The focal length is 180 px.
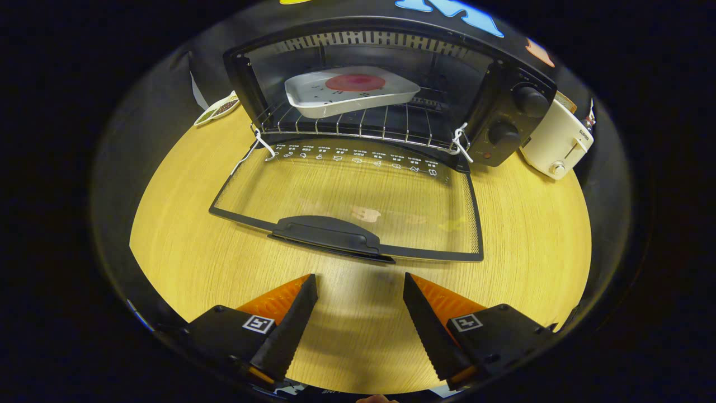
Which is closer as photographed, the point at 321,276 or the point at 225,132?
the point at 321,276

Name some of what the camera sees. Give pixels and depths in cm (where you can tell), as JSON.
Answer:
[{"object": "door handle", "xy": [330, 235], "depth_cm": 14.0}, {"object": "white plate", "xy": [349, 90]}, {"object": "toaster oven", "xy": [507, 108]}]

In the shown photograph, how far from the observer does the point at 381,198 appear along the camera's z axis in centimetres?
17.2

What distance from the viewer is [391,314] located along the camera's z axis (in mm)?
125

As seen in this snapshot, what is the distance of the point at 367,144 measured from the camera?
0.668 ft

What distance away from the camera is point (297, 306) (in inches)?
3.47

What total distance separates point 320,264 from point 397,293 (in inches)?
2.88

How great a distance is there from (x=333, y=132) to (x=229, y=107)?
0.978 ft

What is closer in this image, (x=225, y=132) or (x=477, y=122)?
(x=477, y=122)

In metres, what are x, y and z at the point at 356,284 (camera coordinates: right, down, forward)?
(-0.006, 0.077, 0.139)

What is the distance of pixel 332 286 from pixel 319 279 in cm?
1.3

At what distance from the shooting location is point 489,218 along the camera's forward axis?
0.162 metres

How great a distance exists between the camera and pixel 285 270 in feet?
0.465

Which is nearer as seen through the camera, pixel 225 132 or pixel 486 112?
pixel 486 112

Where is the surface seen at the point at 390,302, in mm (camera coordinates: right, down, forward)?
(23, 95, 130)

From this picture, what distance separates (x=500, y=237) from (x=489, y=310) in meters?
0.125

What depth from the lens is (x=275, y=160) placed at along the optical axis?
194 mm

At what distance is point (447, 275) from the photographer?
139mm
